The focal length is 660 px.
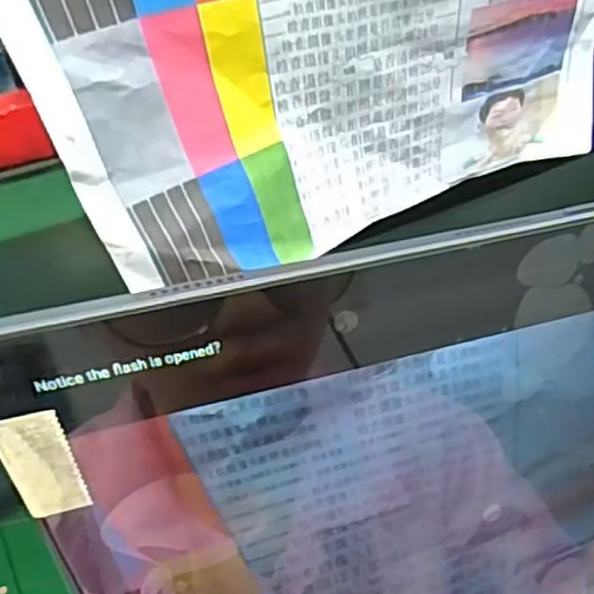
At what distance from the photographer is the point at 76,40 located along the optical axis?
287mm

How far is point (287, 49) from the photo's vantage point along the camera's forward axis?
1.074 ft

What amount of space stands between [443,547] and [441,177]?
27.3cm

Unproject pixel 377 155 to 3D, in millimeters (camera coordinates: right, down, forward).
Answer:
(48, -72, 382)

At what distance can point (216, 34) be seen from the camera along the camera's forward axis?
311mm

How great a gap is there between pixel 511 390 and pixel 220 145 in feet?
0.674

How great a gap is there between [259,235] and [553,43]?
7.93 inches

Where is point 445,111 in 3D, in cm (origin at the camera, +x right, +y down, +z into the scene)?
(8.6, -9.8, 38.4)

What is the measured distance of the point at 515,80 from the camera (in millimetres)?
392

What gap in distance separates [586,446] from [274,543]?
0.094m

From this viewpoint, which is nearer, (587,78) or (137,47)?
(137,47)

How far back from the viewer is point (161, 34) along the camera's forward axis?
302 millimetres

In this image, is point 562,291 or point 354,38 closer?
point 562,291

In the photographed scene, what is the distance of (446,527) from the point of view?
0.578ft

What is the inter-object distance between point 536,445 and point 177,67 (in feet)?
0.714

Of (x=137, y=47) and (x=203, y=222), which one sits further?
(x=203, y=222)

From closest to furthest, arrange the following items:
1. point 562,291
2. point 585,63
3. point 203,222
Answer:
point 562,291
point 203,222
point 585,63

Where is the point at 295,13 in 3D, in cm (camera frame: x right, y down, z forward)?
(0.5, -11.4, 32.0)

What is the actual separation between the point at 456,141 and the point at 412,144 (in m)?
0.031

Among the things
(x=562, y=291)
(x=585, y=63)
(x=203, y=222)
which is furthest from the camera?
(x=585, y=63)

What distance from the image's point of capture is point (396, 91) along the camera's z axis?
0.365m

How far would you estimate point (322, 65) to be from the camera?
337 millimetres

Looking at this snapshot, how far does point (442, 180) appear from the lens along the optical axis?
1.342ft
